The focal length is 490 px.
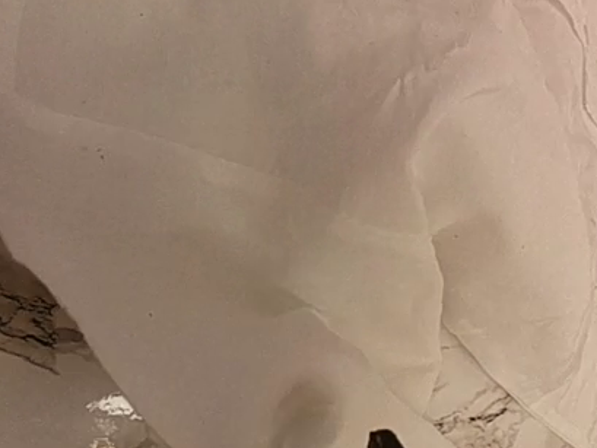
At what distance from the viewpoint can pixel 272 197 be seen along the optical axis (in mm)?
160

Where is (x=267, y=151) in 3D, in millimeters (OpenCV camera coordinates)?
(-10, -24, 159)

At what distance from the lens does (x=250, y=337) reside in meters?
0.15

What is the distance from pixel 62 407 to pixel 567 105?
28.6 cm

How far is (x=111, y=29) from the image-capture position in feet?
0.47

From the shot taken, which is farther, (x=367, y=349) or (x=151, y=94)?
(x=367, y=349)

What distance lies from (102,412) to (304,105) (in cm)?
12.0

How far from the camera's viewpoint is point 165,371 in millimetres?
141

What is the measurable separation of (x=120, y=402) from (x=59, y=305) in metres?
0.04

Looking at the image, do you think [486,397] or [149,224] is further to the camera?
[486,397]

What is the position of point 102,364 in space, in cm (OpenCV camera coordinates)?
(-6.2, 4.5, 14.5)

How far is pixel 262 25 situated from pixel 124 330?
107mm

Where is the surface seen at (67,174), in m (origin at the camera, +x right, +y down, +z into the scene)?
(-0.069, -0.014, 0.136)

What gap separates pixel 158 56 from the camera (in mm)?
149

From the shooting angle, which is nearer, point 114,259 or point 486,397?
point 114,259

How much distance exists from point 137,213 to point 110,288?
0.080 feet

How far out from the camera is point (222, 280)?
0.15 metres

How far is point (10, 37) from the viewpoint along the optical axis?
5.02 inches

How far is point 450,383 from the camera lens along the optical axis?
21.7 centimetres

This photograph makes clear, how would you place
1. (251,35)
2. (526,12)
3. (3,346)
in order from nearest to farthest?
(3,346), (251,35), (526,12)

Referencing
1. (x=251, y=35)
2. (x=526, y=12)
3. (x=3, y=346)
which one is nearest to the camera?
(x=3, y=346)

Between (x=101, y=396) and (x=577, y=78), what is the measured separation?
29.5 cm

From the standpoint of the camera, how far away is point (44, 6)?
13.2 centimetres
